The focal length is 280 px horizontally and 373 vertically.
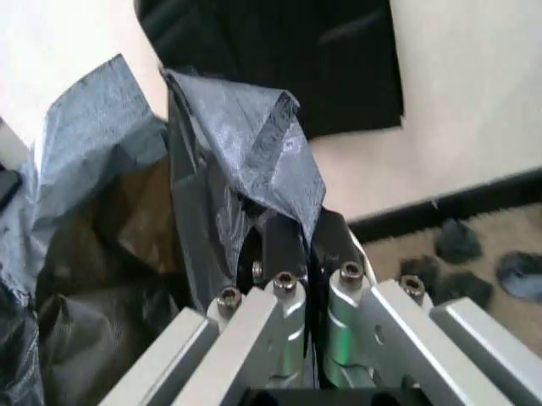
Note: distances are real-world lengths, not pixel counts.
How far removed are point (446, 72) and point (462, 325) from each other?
0.368 metres

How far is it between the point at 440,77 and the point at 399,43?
66mm

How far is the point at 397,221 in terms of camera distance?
0.495 metres

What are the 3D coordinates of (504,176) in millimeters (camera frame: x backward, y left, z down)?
(-404, -349, -32)

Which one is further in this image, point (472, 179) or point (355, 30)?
point (472, 179)

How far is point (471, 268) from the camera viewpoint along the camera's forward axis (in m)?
0.443

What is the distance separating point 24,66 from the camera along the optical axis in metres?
0.513

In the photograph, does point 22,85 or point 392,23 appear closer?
point 392,23

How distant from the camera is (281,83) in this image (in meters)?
0.382

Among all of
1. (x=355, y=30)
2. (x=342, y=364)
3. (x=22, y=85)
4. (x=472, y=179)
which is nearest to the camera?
(x=342, y=364)

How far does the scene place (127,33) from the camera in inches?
17.01

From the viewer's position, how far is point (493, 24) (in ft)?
1.044

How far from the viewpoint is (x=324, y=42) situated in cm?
34.3

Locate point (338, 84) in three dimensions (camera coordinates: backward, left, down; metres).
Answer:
(-0.365, -0.092, -0.121)

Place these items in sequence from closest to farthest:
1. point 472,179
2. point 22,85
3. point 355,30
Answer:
point 355,30 < point 472,179 < point 22,85

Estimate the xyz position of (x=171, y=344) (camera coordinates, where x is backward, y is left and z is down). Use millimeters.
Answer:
(-71, 25, 27)

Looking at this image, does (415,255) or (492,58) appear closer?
(492,58)

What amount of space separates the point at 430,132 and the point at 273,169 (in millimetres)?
369

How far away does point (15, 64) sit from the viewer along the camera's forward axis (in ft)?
1.696

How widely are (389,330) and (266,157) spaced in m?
0.068

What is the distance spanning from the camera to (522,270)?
406mm

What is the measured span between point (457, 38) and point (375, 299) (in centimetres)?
36.7

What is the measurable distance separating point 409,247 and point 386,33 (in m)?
0.308
